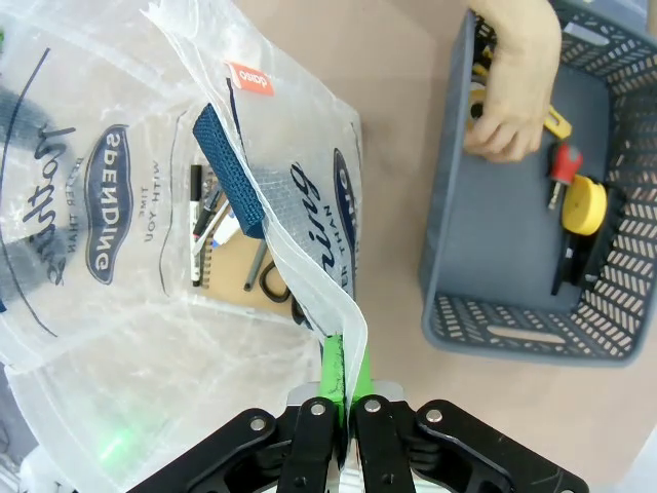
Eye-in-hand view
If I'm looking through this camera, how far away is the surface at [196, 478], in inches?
2.8 in, roughly.
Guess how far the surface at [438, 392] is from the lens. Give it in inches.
15.8 in or so.
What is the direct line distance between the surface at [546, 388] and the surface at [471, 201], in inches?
Looks like 9.8 in.
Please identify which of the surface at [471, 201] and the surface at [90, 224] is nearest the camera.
The surface at [90, 224] sits closer.
